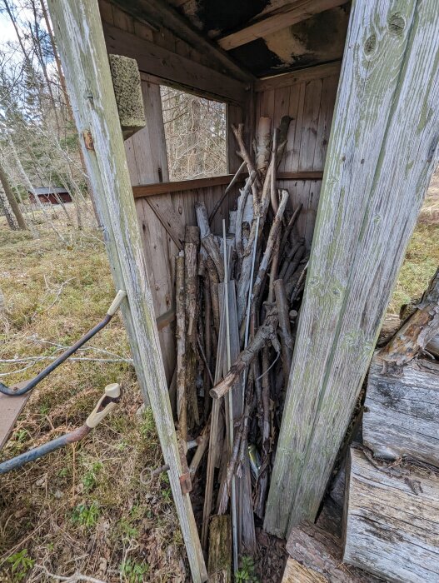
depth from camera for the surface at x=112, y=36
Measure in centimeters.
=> 77.8
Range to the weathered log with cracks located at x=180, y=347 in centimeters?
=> 112.6
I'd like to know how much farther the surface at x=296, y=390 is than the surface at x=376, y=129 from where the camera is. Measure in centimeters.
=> 21.4
